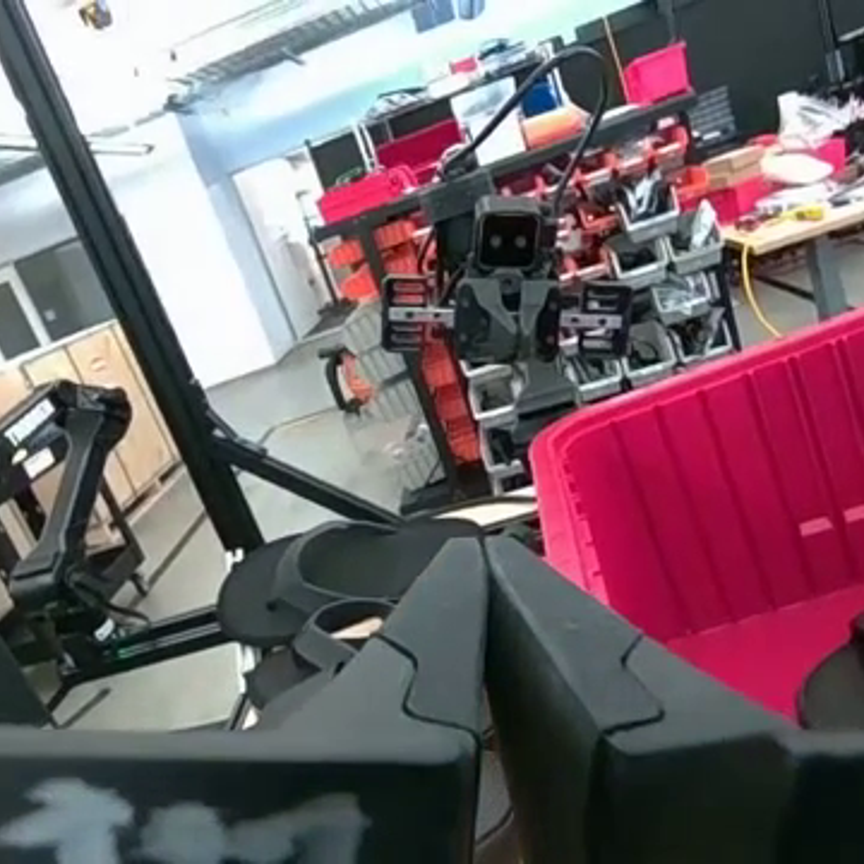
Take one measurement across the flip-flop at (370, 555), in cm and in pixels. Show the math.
Physical size ≈ 26.6 cm
Opposite edges: (220, 617), (458, 520)
Apparent size = √((458 - 220)² + (617 - 520)²) = 257 px
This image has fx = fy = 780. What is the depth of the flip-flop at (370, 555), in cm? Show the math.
Depth = focal length × physical size / apparent size = 780 × 26.6 / 257 = 80.7 cm
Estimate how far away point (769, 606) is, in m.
0.571
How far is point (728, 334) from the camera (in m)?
2.257
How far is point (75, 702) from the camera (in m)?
2.767
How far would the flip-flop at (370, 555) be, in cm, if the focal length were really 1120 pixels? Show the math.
Depth = focal length × physical size / apparent size = 1120 × 26.6 / 257 = 115.9 cm
